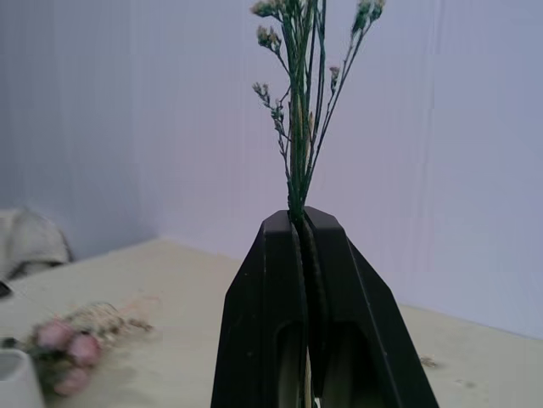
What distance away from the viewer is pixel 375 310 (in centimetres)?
6.3

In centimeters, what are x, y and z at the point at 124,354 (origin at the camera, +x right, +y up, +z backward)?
(-21.0, -22.5, -49.9)

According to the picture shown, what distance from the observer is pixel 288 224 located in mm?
82

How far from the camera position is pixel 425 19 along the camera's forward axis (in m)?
0.568

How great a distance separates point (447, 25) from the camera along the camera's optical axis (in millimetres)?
554

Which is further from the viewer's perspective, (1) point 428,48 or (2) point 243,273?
(1) point 428,48

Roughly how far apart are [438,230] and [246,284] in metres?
0.648

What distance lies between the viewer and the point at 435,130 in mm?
594

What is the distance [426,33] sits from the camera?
572mm

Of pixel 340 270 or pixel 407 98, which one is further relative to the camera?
pixel 407 98

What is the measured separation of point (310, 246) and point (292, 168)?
25 millimetres

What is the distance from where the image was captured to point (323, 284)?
66 millimetres

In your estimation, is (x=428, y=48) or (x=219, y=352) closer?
(x=219, y=352)

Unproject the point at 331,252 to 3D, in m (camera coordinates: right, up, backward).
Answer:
(0.014, -0.011, -0.072)

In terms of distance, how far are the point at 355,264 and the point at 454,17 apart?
64.4cm

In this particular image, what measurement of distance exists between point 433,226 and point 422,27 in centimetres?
35.2

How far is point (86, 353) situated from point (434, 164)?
2.026ft

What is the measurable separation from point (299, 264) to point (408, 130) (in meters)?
0.621

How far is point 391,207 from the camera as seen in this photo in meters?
0.662

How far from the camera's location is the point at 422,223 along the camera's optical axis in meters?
0.638

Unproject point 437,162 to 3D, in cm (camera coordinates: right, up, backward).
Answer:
(31.0, 7.3, -60.3)
